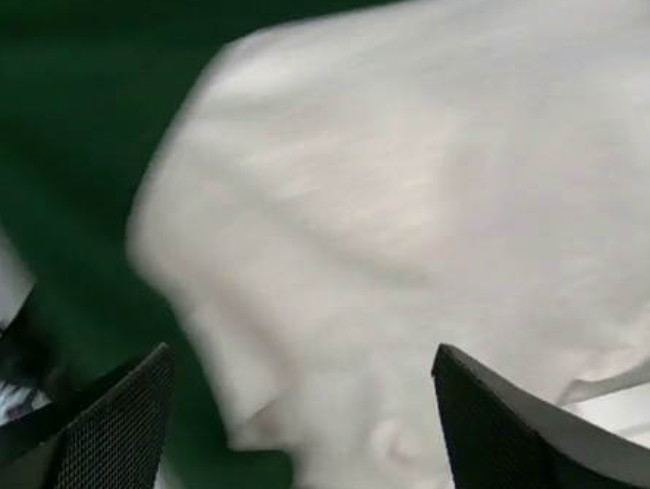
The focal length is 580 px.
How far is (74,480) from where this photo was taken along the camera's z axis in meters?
0.086

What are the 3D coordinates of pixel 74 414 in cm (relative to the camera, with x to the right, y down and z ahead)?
(-4.3, 2.9, 9.4)

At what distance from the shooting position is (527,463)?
0.288ft

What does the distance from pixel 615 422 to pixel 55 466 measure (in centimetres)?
44.4

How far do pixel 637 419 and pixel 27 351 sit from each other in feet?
1.488

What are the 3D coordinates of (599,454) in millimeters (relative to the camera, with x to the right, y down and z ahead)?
(38, 29, 78)

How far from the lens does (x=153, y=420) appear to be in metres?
0.130

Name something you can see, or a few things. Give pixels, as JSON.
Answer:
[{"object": "white cloth", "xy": [465, 196]}]

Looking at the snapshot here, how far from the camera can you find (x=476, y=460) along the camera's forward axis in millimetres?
115

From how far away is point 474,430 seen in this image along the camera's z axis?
11.6cm

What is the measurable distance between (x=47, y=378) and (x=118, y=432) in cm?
36.3

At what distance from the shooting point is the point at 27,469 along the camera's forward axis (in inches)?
2.88

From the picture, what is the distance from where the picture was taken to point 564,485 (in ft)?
0.245

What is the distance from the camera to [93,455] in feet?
0.308

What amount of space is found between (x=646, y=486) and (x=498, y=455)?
0.141 ft
